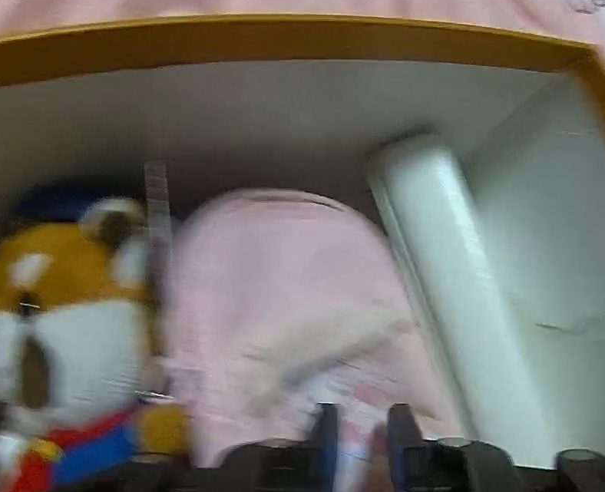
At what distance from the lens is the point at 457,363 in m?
0.205

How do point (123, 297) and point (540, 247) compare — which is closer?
point (123, 297)

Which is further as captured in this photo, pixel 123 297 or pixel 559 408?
pixel 559 408

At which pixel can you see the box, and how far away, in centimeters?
(289, 34), 12.8 centimeters

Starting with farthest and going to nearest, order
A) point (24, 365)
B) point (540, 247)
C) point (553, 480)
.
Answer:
point (540, 247) > point (24, 365) > point (553, 480)

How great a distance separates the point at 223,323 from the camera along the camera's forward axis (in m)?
0.150

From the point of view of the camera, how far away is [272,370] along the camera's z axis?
14.9cm

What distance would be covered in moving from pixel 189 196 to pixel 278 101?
5.0cm

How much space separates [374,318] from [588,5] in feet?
0.955

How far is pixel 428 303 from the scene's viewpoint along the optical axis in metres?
0.210

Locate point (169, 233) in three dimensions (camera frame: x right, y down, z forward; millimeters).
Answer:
(-37, -4, 154)

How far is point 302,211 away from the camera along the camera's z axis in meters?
0.173

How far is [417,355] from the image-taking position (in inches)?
6.50

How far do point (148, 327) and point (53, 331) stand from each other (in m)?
0.026

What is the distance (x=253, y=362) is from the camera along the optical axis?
14.8 centimetres

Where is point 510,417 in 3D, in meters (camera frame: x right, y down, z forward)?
(0.078, 0.064, 0.198)

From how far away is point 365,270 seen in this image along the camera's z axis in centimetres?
17.2

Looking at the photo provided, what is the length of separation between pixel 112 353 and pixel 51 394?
0.020 meters
